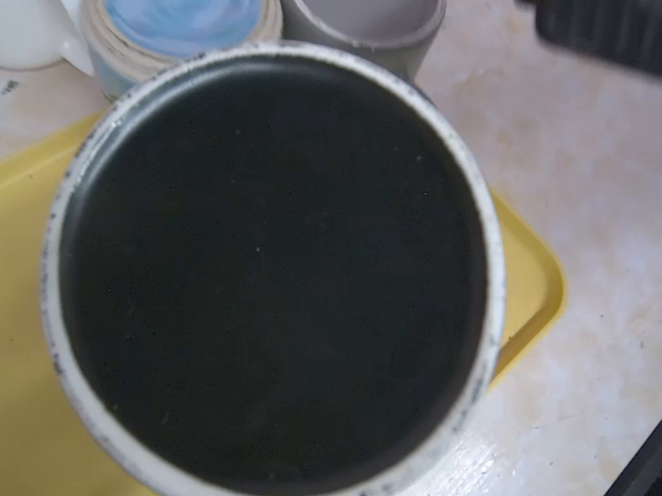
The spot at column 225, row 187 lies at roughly 8.0 cm from the camera.
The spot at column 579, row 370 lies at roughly 29.1 cm from the camera.
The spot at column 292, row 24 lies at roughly 19.6 cm from the camera.
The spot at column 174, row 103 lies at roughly 8.1 cm from the camera.
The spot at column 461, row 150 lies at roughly 8.6 cm from the camera.
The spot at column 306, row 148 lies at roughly 8.5 cm from the camera.
